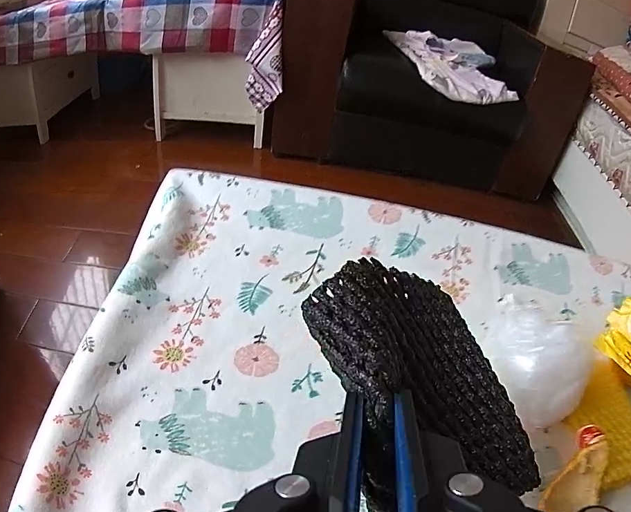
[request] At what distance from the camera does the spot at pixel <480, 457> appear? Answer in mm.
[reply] Roughly 106 mm.
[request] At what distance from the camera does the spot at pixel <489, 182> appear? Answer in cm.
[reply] Its depth is about 127.9 cm.
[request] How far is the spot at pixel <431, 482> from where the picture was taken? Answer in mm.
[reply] It's about 73 mm away.
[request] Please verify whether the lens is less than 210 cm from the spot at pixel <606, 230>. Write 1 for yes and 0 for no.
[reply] 1
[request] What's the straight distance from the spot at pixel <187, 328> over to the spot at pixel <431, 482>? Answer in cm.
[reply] Roughly 17.9 cm.
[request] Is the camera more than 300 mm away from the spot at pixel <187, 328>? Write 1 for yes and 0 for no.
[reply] 0
